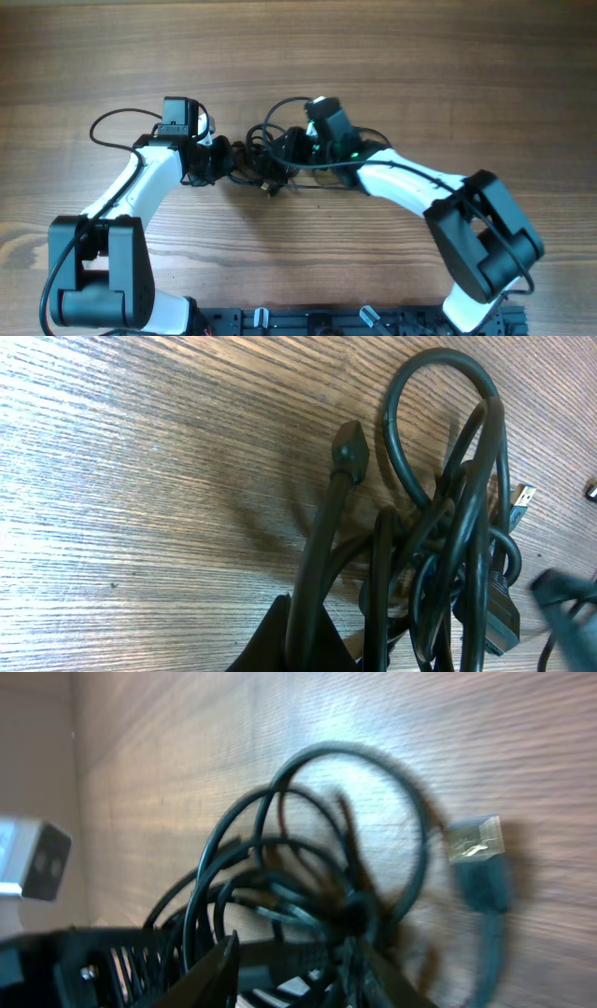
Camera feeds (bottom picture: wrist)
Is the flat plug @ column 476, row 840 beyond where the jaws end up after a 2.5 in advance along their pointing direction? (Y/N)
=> N
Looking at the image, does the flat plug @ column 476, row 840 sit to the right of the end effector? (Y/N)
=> Y
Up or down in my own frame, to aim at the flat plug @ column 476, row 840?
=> Up
